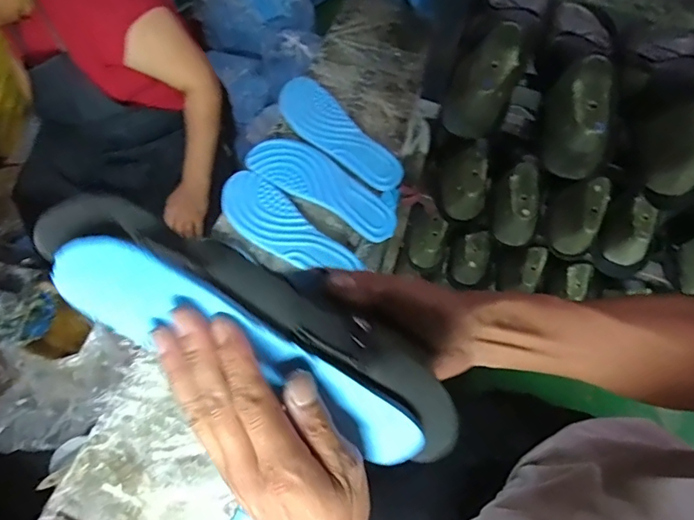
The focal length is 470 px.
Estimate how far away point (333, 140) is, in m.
0.703
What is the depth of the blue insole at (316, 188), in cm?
68.2
